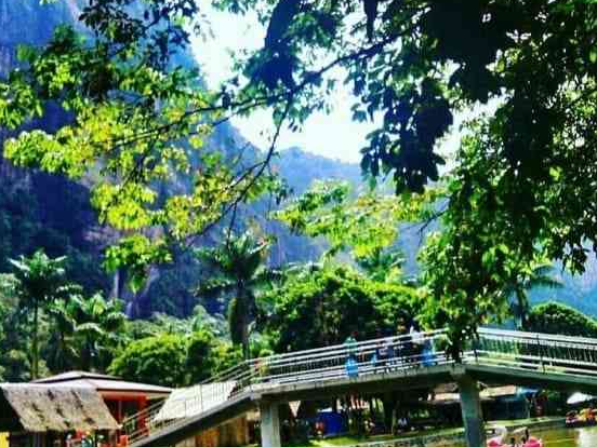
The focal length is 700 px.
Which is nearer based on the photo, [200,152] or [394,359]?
[200,152]

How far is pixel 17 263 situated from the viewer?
130ft

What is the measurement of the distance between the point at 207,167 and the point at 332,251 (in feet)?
9.23

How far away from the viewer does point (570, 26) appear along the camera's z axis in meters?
4.49

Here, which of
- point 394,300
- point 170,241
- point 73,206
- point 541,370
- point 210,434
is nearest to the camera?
point 170,241

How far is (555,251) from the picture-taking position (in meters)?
8.42

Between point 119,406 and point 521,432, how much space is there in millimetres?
15045

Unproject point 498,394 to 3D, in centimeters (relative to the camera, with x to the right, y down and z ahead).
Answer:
(1298, 1116, 4627)

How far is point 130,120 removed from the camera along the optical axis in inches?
247

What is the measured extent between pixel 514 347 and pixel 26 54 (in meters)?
15.4

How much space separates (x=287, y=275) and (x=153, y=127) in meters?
37.8

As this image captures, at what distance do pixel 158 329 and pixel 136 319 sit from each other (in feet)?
49.3

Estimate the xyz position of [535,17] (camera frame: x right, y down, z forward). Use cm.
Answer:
(146, -127, 436)

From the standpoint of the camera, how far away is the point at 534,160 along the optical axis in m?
4.02

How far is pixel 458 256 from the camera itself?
8.34m

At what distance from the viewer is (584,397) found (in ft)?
147

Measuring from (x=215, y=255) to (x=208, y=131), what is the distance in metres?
32.4

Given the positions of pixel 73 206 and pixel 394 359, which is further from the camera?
pixel 73 206

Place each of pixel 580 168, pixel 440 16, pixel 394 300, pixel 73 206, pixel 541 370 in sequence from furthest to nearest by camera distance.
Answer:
pixel 73 206 → pixel 394 300 → pixel 541 370 → pixel 580 168 → pixel 440 16

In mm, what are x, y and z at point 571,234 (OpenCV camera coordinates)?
(3156, 130, 8214)

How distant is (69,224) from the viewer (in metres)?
77.7

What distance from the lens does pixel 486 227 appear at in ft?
25.5

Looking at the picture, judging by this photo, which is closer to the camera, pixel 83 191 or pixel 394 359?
pixel 394 359
